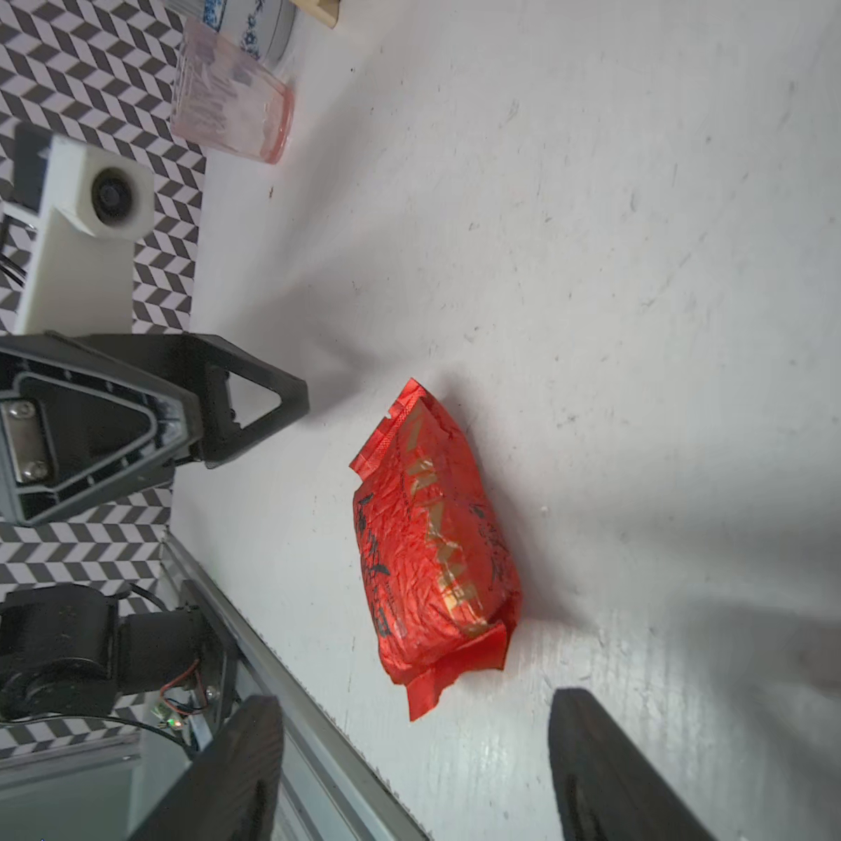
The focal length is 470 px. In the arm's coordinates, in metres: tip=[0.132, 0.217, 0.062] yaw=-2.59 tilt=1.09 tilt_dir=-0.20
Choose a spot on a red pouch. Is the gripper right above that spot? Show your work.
Red pouch: at (436, 565)
Where the gripper would land: (381, 705)
Error right in the picture ~ -0.011 m, ignoring height (the point only appears right of the landing spot because of the viewpoint)
Error up in the picture ~ 0.024 m
Picture right, in the arm's axes = (cos(yaw), sin(yaw)) = (cos(-2.59), sin(-2.59)) = (-0.852, -0.524)
Picture up, in the arm's axes = (-sin(yaw), cos(yaw)) = (0.524, -0.852)
Move = error right * picture right + error up * picture up = -0.011 * (-0.852, -0.524) + 0.024 * (0.524, -0.852) = (0.022, -0.015) m
Target = tip + move = (0.132, 0.217) + (0.022, -0.015) = (0.154, 0.202) m
Distance to move = sqrt(0.022**2 + (-0.015)**2) = 0.027 m
Lined up (within 0.02 m)? 0.027 >= 0.02, so no
